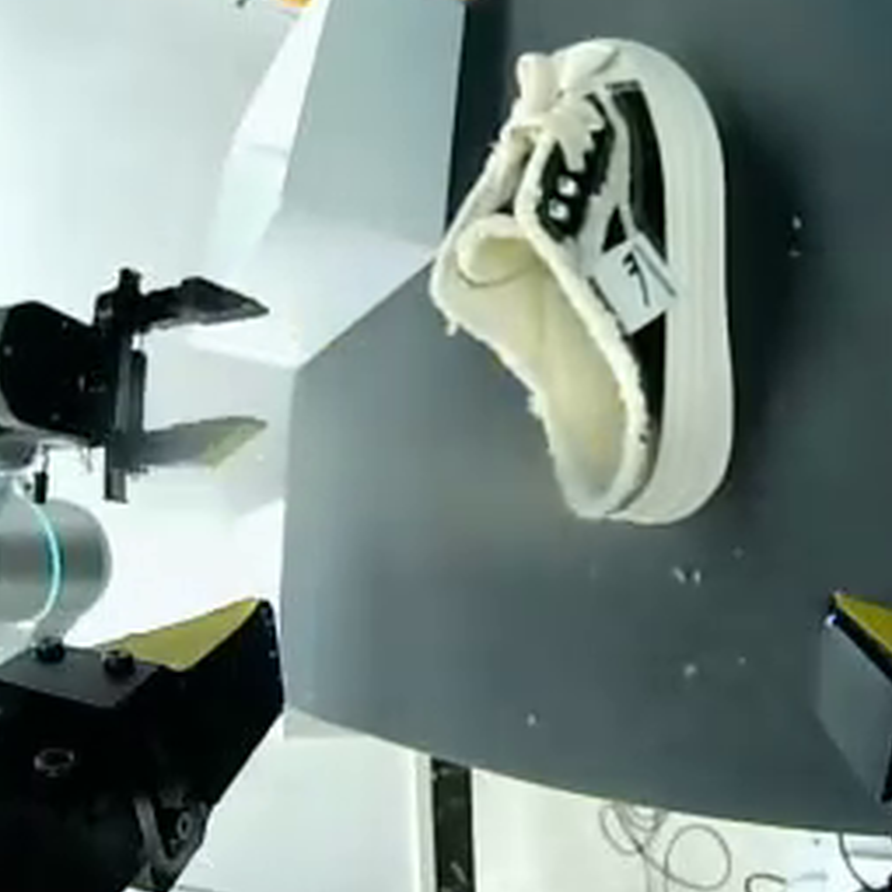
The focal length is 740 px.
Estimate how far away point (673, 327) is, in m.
0.303
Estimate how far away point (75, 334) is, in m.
0.347
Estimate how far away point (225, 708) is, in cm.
8.6
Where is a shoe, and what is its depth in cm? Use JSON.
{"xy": [603, 274], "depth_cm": 30.6}
